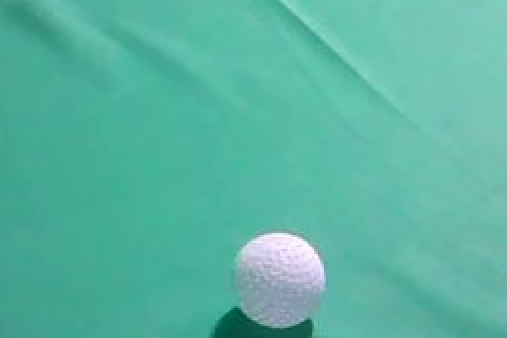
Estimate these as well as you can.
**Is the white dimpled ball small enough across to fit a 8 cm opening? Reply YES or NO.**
YES

